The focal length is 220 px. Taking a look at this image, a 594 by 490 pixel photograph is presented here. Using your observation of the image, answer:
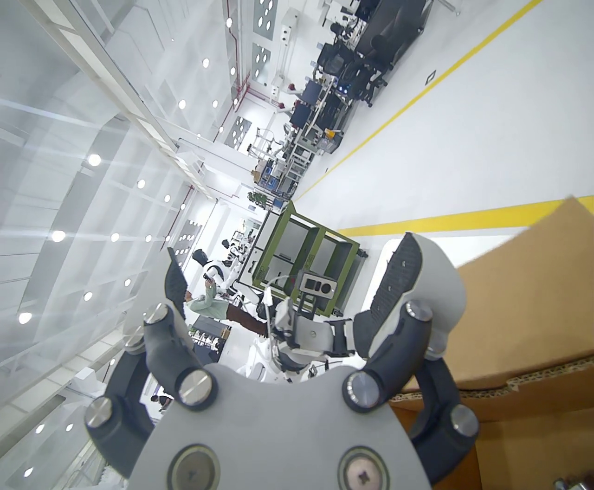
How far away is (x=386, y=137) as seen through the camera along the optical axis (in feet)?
8.36

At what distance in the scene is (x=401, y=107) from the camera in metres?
2.49

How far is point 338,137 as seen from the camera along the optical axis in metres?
4.35

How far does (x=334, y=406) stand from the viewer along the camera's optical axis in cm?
5.2

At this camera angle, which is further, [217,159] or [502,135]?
[217,159]

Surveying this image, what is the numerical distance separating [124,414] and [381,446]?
0.07 meters

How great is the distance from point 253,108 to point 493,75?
20.390 ft

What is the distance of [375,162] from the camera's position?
2548 millimetres

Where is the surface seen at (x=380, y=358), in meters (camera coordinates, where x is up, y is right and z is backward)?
(-0.035, 0.026, -0.063)

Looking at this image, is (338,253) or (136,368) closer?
(136,368)

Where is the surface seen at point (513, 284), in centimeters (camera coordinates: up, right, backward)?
(-3.1, 14.4, -13.3)

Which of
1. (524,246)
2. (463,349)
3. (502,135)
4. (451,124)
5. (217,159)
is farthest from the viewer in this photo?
(217,159)

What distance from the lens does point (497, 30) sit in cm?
141.9

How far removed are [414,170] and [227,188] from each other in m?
5.94

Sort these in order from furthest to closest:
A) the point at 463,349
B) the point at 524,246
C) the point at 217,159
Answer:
the point at 217,159 > the point at 463,349 > the point at 524,246

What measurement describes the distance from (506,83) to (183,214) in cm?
743.0

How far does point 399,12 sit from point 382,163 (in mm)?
2284

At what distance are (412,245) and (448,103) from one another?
2.29m

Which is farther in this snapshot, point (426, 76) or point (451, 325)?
point (426, 76)

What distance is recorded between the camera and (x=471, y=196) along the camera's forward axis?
3.759 feet

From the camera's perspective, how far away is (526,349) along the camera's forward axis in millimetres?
119

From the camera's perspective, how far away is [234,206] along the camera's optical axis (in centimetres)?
681.6

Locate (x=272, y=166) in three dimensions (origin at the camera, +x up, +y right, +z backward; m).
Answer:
(1.923, -0.540, -6.050)
